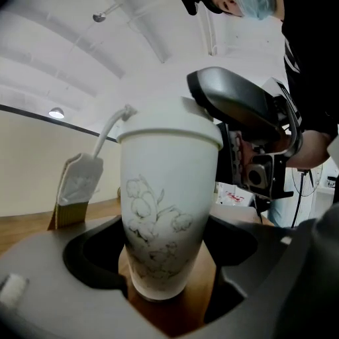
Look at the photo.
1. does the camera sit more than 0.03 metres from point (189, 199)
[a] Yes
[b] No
a
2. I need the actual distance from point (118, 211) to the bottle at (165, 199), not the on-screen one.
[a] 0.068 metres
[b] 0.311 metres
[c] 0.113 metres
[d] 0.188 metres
b
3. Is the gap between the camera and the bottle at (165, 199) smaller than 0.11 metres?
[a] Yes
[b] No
a
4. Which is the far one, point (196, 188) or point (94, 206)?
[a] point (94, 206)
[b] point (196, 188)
a
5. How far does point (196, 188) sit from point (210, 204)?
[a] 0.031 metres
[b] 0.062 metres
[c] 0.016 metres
a
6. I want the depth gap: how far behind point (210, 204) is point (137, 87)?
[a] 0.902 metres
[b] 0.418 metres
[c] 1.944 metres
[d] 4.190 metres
c
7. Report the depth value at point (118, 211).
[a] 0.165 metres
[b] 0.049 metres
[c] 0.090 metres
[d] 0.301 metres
d
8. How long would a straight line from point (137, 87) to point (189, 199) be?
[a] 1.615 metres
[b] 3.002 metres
b
